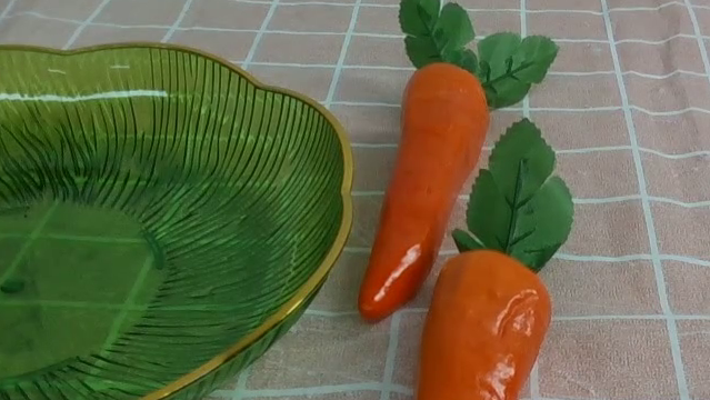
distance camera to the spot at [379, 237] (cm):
37
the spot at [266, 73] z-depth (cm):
52
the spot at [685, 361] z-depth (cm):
33
